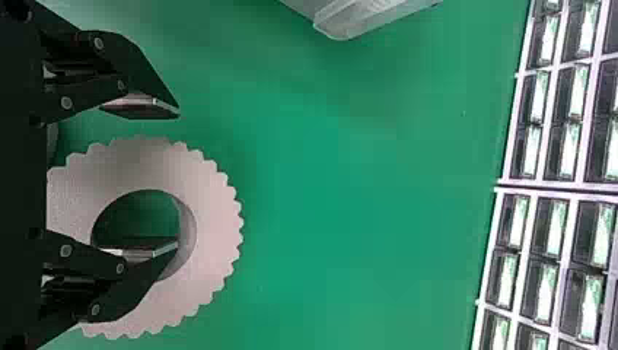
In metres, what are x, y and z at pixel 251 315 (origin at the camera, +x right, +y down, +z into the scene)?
(-0.047, 0.110, 0.251)

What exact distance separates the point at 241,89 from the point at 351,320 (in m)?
0.24

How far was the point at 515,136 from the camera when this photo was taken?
44.6cm

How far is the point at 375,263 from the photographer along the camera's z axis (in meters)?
0.33

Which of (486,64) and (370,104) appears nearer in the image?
(370,104)

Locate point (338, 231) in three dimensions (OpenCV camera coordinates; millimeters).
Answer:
(27, 51, 300)

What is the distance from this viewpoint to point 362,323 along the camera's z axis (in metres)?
0.32

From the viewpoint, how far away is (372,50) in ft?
1.03

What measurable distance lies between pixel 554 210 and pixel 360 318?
279 mm

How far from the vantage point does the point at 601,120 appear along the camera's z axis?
36.9 centimetres

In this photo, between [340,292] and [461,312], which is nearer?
[340,292]

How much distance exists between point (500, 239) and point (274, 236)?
0.34 m

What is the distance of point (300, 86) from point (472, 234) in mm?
318

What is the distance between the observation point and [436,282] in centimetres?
38.7

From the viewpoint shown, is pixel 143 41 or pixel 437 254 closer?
pixel 143 41

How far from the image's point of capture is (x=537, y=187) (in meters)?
0.41

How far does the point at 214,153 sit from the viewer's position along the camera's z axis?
23.6 centimetres
